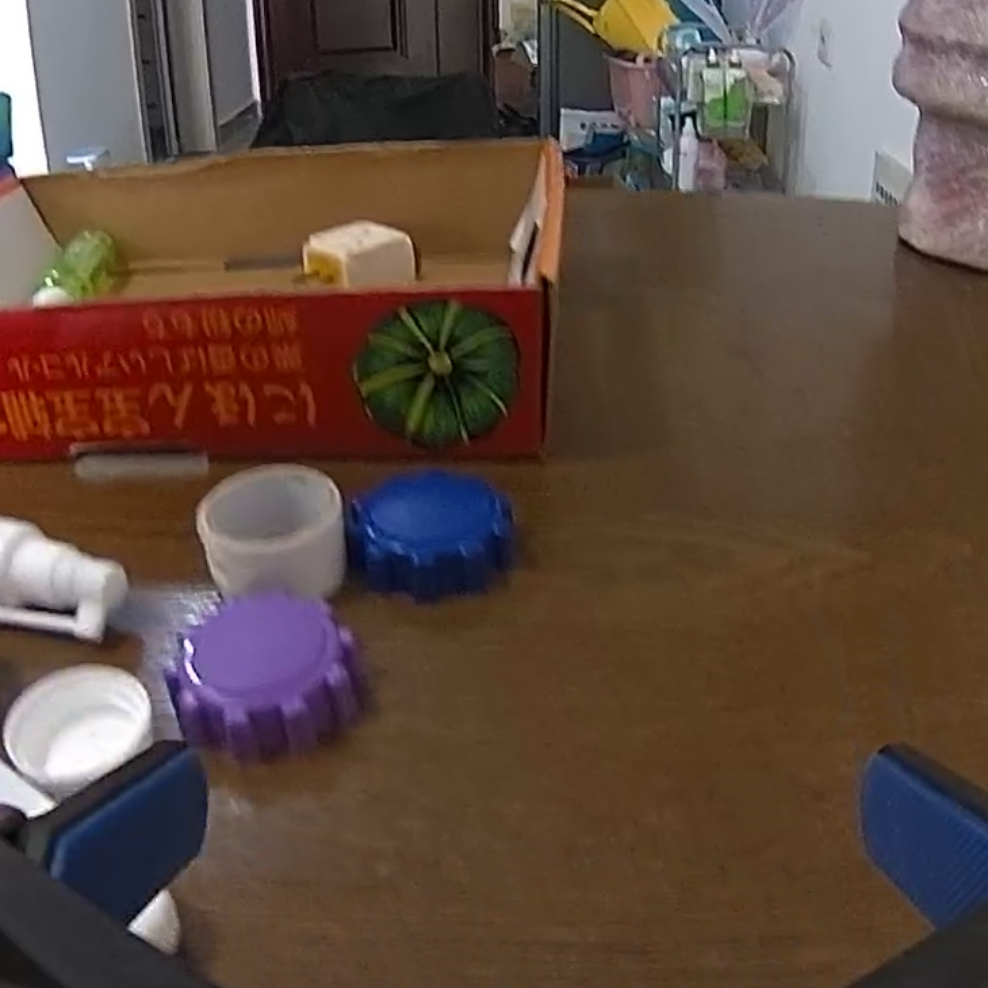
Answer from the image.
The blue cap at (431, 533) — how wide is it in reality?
5.3 centimeters

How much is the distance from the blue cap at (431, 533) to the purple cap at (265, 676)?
7.5 centimeters

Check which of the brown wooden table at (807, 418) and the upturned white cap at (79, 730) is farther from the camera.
the brown wooden table

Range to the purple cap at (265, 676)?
25.5 centimeters

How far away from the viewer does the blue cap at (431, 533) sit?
30.8 centimeters

